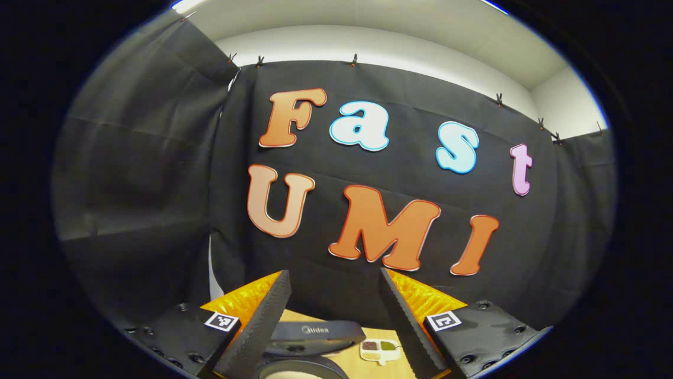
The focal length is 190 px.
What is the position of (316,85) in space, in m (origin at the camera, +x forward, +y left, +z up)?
(0.756, 0.091, 0.547)

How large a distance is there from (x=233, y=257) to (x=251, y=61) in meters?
1.34

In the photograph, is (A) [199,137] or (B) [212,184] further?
(B) [212,184]

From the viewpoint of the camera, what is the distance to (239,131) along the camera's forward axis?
825 mm

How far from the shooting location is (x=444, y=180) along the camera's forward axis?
613 millimetres

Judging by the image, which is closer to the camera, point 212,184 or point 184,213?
point 184,213

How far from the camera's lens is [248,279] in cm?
83.8

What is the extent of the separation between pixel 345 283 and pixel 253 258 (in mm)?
462

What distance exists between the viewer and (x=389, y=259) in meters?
0.63

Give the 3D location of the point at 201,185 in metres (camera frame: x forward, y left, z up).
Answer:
(0.745, 0.651, 0.025)

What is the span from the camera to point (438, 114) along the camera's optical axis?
0.64 metres

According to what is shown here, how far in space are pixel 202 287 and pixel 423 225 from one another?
119.8 centimetres

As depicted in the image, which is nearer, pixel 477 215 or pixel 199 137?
pixel 477 215

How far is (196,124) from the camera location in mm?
652

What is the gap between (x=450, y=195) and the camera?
603 mm

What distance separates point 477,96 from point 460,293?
972 mm

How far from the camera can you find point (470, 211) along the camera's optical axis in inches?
22.86
